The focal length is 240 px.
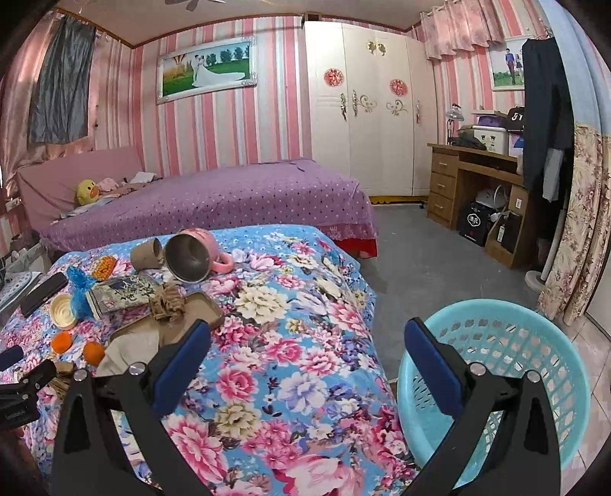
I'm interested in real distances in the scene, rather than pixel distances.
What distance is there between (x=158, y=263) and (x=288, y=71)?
2.969 meters

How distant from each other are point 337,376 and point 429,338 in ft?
0.394

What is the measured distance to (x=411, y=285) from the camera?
1130 mm

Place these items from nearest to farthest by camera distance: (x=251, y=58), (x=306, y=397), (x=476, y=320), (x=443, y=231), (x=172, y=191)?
(x=306, y=397), (x=476, y=320), (x=172, y=191), (x=443, y=231), (x=251, y=58)

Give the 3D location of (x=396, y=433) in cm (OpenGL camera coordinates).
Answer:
(6.7, -13.5, -12.6)

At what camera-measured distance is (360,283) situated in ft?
1.391

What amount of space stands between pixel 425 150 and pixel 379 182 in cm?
73.6

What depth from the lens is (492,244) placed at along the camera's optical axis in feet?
4.331

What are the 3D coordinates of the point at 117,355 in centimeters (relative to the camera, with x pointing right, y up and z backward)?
(-18.0, -9.9, -15.3)

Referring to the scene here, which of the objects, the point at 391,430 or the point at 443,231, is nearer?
the point at 391,430

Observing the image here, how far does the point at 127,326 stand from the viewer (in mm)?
215

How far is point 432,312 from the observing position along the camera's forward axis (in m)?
0.926

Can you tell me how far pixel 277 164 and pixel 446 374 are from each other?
2228mm

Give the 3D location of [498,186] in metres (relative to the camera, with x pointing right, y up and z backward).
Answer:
(1.467, 0.494, -1.299)

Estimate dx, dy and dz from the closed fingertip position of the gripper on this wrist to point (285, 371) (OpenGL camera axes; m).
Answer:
(-0.019, -0.068, -0.055)

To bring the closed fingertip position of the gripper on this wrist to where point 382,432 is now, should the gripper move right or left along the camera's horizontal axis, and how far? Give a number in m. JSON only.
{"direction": "right", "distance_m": 0.054}

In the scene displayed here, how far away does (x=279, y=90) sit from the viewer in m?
2.391

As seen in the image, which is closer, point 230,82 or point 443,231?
point 443,231

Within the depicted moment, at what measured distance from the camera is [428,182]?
2.512m

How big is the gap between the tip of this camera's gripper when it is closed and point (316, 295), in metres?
0.150

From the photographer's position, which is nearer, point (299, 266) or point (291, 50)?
point (299, 266)

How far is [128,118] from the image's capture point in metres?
2.096

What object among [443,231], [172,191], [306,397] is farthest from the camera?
[443,231]

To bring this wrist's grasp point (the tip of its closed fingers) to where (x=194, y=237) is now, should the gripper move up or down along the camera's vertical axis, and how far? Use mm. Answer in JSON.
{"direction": "up", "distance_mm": 56}

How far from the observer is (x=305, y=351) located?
8.20 inches

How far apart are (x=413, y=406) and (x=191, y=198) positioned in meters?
1.120

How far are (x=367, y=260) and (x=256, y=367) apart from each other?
1282 mm
